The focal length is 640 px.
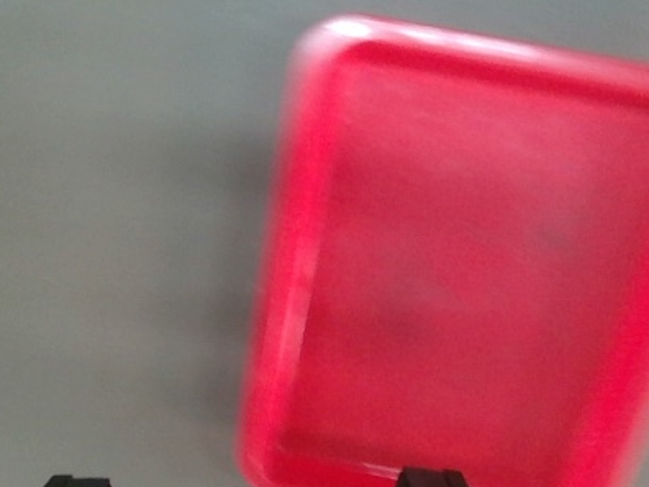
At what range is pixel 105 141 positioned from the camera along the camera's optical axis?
42.4 centimetres

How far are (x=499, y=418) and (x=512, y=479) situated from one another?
0.053 metres

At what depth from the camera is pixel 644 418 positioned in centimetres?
42.4

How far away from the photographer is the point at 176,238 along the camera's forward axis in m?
0.437

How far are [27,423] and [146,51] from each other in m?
0.303

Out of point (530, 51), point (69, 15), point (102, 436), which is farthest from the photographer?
point (102, 436)

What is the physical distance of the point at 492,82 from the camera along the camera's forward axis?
1.304 ft

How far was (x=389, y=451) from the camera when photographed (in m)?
0.467

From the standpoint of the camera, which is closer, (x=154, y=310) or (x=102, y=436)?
(x=154, y=310)

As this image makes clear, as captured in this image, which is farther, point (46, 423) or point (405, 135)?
point (46, 423)

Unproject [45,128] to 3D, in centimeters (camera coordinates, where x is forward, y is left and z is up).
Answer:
(42.4, 18.9, 7.7)

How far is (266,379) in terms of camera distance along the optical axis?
0.429 m

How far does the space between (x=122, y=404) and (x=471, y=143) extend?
317 millimetres

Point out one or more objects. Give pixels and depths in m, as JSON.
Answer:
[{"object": "red tray", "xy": [490, 264], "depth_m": 0.427}]

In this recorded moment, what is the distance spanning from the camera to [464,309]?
43.5 cm

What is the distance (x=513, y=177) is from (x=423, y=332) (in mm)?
119

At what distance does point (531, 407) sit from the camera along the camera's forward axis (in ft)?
1.479

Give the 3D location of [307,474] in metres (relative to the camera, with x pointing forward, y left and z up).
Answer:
(0.462, 0.013, -0.172)
